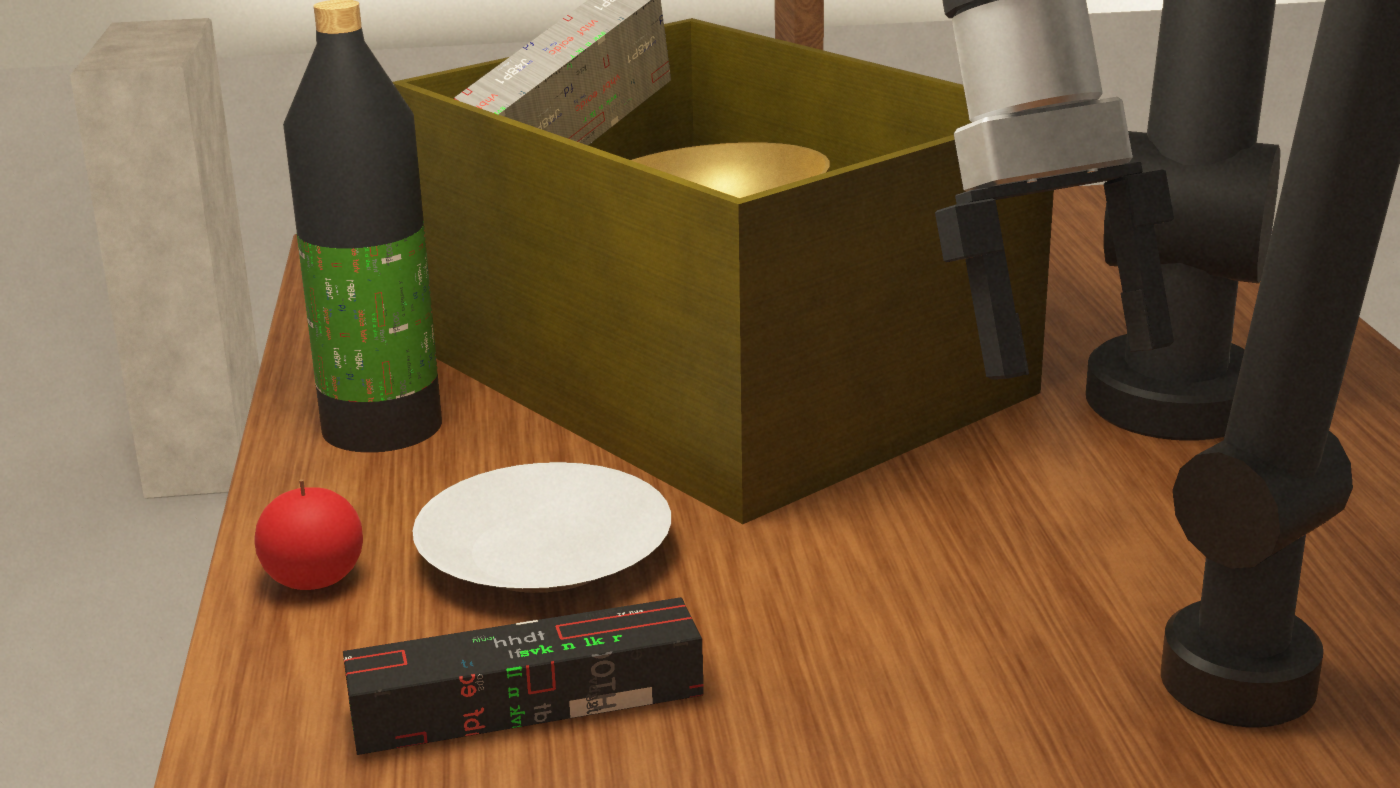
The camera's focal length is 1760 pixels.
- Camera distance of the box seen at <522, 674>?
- 938 mm.
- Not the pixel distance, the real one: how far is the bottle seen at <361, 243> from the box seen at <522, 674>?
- 382 mm.
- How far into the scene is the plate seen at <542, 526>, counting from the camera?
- 1145 mm.
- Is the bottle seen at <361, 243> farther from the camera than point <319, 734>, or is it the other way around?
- The bottle seen at <361, 243>.
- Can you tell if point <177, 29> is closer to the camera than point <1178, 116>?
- No.
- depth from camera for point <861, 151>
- 1386 mm.
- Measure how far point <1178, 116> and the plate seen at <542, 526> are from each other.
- 512 mm.
